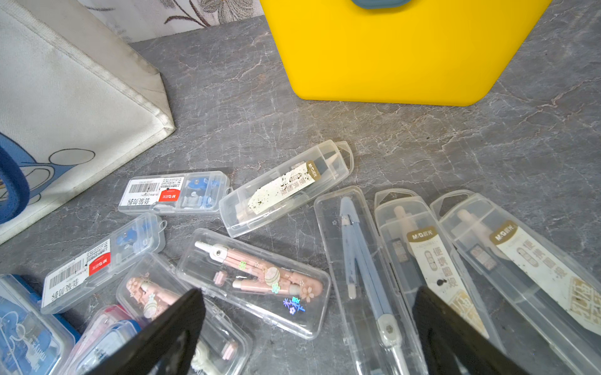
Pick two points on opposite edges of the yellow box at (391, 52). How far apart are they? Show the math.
Actual size ≈ 19.2 cm
Edges: (279, 52), (514, 52)
Apparent size = 514 − 279 = 235 px
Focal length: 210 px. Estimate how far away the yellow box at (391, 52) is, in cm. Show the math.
Depth = focal length × actual size ÷ apparent size = 210 × 19.2 ÷ 235 = 17.2 cm
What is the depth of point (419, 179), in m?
0.192
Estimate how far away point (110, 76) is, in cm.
22.3
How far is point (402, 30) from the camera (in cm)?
15.9
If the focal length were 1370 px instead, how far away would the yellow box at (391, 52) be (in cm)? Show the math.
Depth = focal length × actual size ÷ apparent size = 1370 × 19.2 ÷ 235 = 111.9 cm
